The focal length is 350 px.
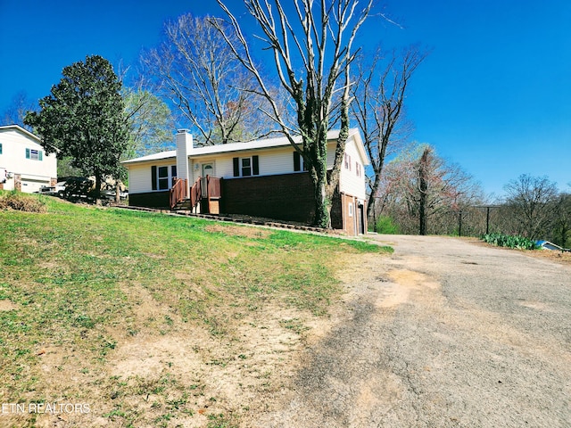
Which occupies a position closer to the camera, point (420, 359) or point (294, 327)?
point (420, 359)

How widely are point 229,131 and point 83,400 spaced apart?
104ft

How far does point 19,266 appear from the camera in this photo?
487cm

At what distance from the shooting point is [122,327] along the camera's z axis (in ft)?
13.0

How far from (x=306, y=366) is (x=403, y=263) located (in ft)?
21.8

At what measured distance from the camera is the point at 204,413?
2.85 metres

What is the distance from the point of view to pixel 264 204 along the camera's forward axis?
19.6 meters

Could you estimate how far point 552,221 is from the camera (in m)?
25.8

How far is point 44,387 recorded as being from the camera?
285 cm

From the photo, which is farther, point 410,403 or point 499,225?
point 499,225

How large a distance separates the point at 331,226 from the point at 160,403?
1593 cm

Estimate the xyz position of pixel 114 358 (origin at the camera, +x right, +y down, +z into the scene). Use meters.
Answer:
(-1.69, 1.42, 3.45)

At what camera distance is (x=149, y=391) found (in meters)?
3.05

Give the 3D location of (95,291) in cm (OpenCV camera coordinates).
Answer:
(-251, 102, 462)

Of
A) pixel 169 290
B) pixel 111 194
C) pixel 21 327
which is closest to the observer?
pixel 21 327

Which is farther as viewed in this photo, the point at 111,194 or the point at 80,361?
the point at 111,194

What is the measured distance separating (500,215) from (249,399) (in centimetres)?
2998

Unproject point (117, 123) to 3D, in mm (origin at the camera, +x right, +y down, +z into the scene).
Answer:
(-9936, -5350, 20625)

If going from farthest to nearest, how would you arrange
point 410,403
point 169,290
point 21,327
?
point 169,290 → point 21,327 → point 410,403

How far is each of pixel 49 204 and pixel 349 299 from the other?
38.4 feet

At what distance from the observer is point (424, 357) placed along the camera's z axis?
12.3 feet

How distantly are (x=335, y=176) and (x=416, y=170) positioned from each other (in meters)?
17.6

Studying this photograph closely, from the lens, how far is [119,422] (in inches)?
105
